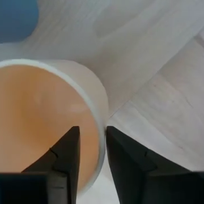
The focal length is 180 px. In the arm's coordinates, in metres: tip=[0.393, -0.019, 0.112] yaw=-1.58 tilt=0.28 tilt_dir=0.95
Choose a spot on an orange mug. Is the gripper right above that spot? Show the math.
Orange mug: at (30, 113)
Spot straight below the gripper: (104, 110)
Gap right in the picture: about -0.065 m
Gap up in the picture: about -0.001 m
Picture right, in the arm's axes = (cos(yaw), sin(yaw)) = (cos(-1.58), sin(-1.58)) = (-0.009, -1.000)
Picture up, in the arm's axes = (-sin(yaw), cos(yaw)) = (1.000, -0.009)
Move = gap right * picture right + gap up * picture up = -0.065 * (-0.009, -1.000) + (-0.001) * (1.000, -0.009) = (0.000, 0.065) m
Goal = tip + move = (0.393, -0.019) + (0.000, 0.065) = (0.393, 0.046) m
Distance to move = sqrt(0.000^2 + 0.065^2) = 0.065 m
Lined up (within 0.02 m)? 0.065 >= 0.02, so no
